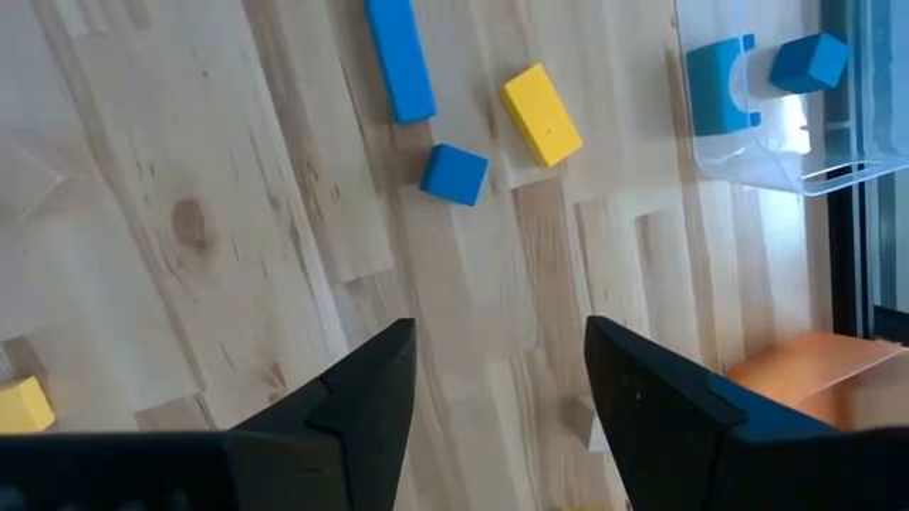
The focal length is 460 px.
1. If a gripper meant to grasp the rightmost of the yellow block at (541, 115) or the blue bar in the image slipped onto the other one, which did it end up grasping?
The blue bar
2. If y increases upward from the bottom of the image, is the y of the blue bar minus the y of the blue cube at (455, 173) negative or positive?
Positive
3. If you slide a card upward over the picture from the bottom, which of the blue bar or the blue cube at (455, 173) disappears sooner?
The blue cube
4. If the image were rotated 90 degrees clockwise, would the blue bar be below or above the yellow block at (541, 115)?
Above
